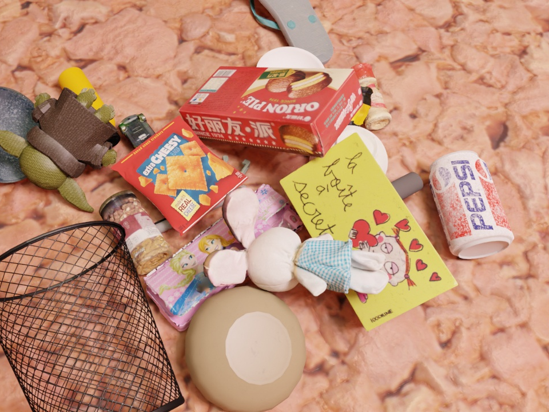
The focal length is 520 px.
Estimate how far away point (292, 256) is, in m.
0.578
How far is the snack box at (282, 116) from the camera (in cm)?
73.5
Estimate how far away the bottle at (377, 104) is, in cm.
83.0
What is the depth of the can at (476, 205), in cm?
72.6
